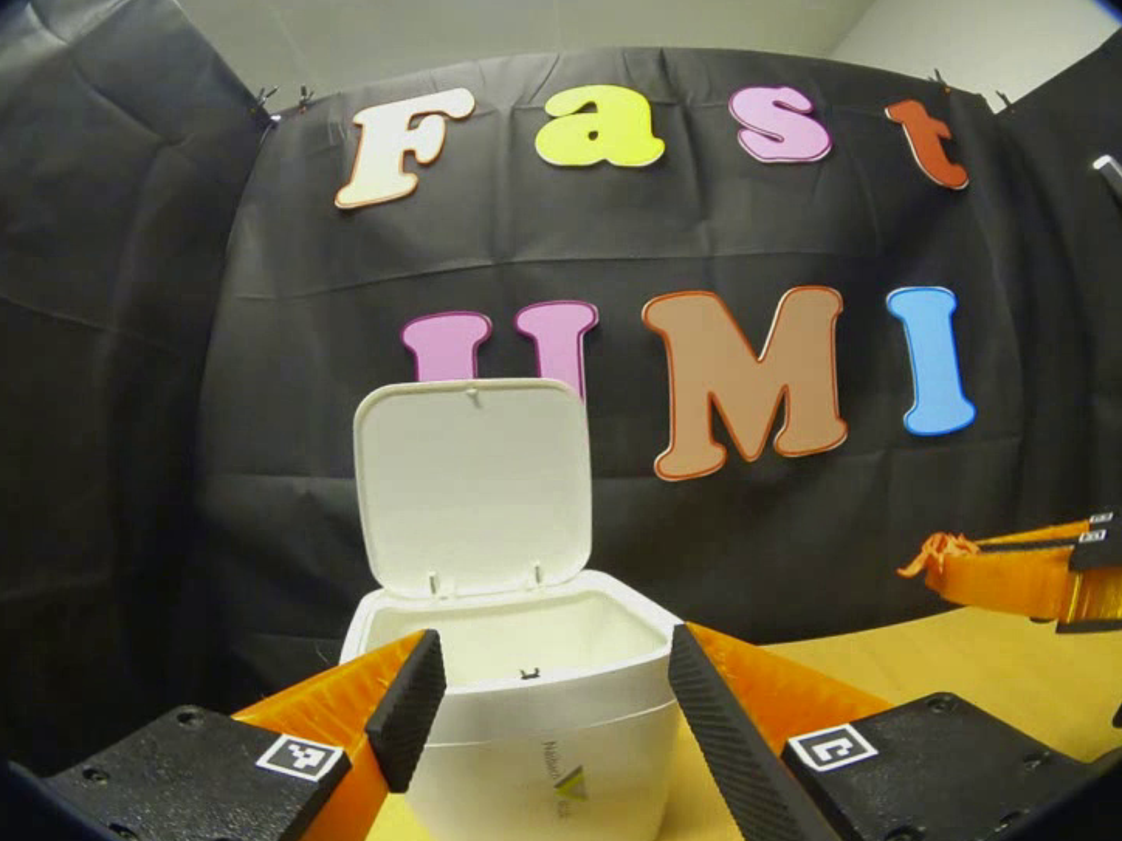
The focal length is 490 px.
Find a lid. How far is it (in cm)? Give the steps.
Pixel: (467, 445)
Edges: (358, 493), (590, 481)
Size in pixels = sqrt((590 - 358)^2 + (493 - 481)^2) = 232 px
Real size: about 19.2 cm
Distance = focal length * real size / size in pixels = 490 * 19.2 / 232 = 40.6 cm
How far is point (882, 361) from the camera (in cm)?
64.5
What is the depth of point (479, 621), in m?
0.379
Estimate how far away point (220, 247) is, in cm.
73.5
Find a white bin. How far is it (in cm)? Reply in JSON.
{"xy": [495, 538], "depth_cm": 39.0}
